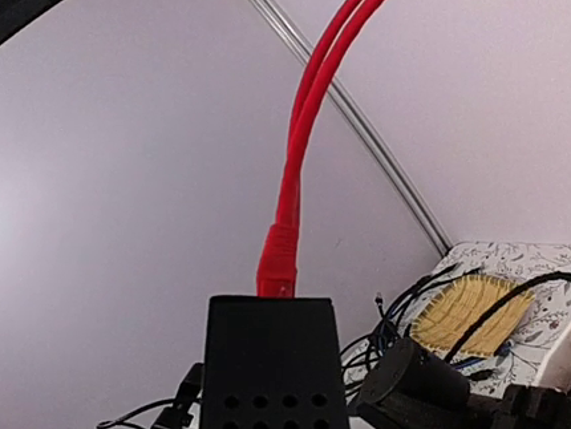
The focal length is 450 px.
Question: Along the viewing direction, how far away is point x=534, y=15? Give it in centimeters.
Answer: 47.5

Question: Identify whichever of point x=124, y=28 and point x=546, y=393 lies farther from the camera.
Answer: point x=124, y=28

Question: Which is the closer of the two, point x=77, y=416 or point x=360, y=106?
Answer: point x=77, y=416

Question: point x=444, y=168 further than 180 centimetres from cam
Write 1 for yes and 0 for no.
Answer: 0

Question: Looking at this photo, what's the depth of point x=225, y=178? Give it in centimeters.
Answer: 87.8

Question: From point x=360, y=106, how far is point x=534, y=15? Give it in centimeters.
Answer: 49.1

